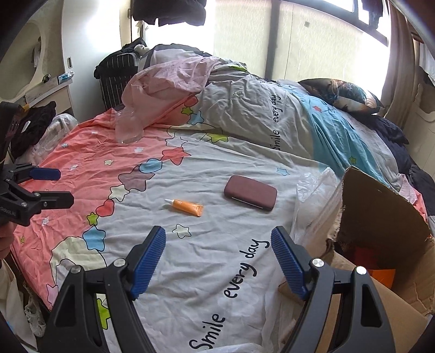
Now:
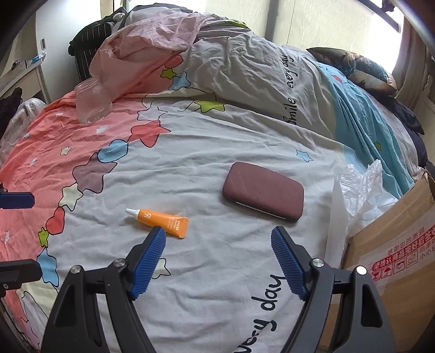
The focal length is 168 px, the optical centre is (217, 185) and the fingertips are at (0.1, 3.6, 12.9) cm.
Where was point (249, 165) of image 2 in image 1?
[241, 177]
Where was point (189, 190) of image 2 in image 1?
[204, 191]
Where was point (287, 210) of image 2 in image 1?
[264, 203]
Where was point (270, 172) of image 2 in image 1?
[255, 181]
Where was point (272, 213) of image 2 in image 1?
[254, 204]
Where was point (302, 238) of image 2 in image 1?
[274, 220]
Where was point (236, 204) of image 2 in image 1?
[232, 198]
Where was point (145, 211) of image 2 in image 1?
[177, 200]
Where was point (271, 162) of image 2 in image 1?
[257, 176]
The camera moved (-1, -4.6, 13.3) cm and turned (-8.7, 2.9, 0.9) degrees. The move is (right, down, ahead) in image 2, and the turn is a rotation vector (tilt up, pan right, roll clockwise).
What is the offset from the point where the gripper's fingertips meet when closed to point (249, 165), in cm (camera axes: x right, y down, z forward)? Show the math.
Match in image 1: (241, 177)
Lens distortion: small
Without the rotation = (241, 177) rotated by (8.7, -2.9, -0.9) degrees = (232, 151)
Parallax in x = 232 - 249 = -17 px
Pixels from centre = 232 - 217 = 15 px
Depth = (focal length · move right - pixels from centre · move ahead) / parallax = (168 · (-1) - 15 · 13.3) / (-17) = (-168 - 199.5) / (-17) = -367.5 / (-17) = 21.6 cm
Right of the camera = (x - centre x) · depth / focal length = (249 - 217) · 21.6 / 168 = 4.1 cm
Down from the camera = (y - centre y) · depth / focal length = (165 - 185) · 21.6 / 168 = -2.6 cm
From the fingertips = (right, down, depth) - fingertips = (4.1, -2.6, 21.6) - (0.1, 3.6, 12.9) = (4.0, -6.2, 8.7) cm
Is that point where the fingertips would close? no
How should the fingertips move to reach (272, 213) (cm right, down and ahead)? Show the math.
Match in image 1: (254, 204)
Lens distortion: small
Without the rotation = (254, 204) rotated by (8.7, -2.9, -0.9) degrees = (245, 178)
Parallax in y = 178 - 213 = -35 px
Pixels from centre = 178 - 185 = -7 px
Depth = (focal length · move down - pixels from centre · move ahead) / parallax = (168 · (-4.6) - (-7) · 13.3) / (-35) = (-772.8 - (-93.1)) / (-35) = -679.7 / (-35) = 19.4 cm
Right of the camera ≈ 6.6 cm
Down from the camera ≈ 3.4 cm
From the fingertips = (right, down, depth) - fingertips = (6.6, 3.4, 19.4) - (0.1, 3.6, 12.9) = (6.5, -0.2, 6.5) cm
Is that point where the fingertips would close? no
